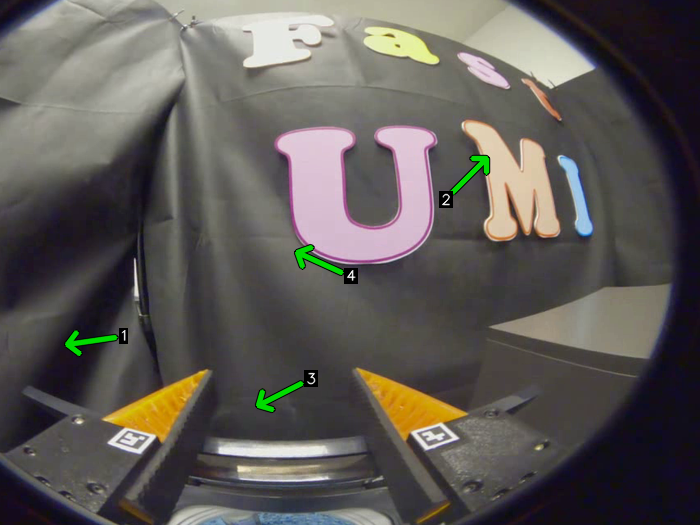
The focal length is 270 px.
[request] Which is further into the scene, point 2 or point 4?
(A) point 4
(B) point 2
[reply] B
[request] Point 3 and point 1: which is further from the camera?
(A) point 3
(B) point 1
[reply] A
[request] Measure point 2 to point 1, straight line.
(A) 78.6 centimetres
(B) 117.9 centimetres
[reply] A
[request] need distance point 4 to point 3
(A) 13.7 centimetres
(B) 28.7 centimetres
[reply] B
